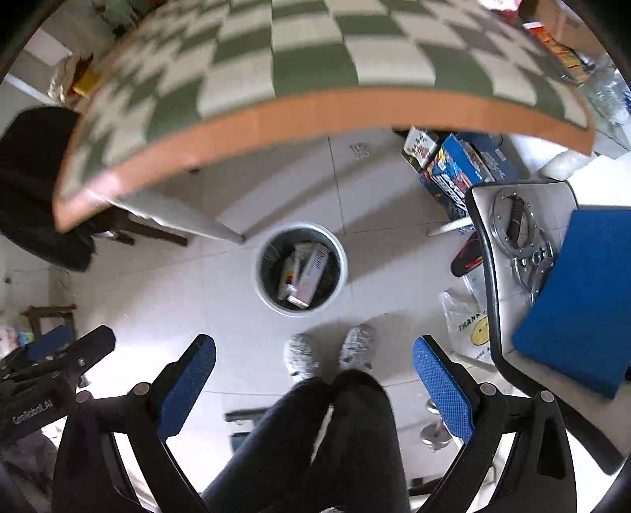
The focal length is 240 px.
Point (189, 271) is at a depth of 94 cm.
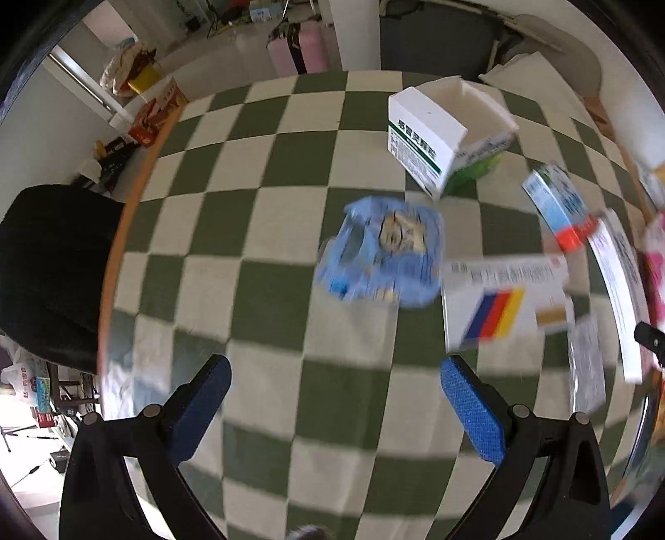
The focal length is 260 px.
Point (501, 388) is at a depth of 18 cm.
